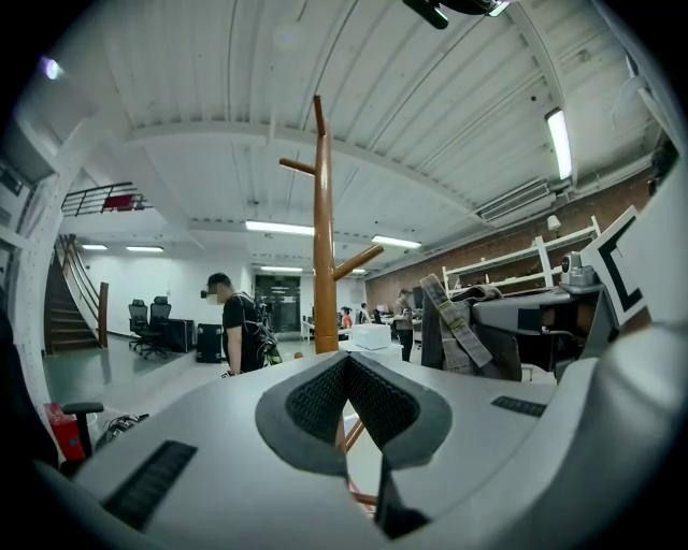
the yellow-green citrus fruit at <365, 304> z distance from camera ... no yellow-green citrus fruit in this image
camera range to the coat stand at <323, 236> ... 0.23 m
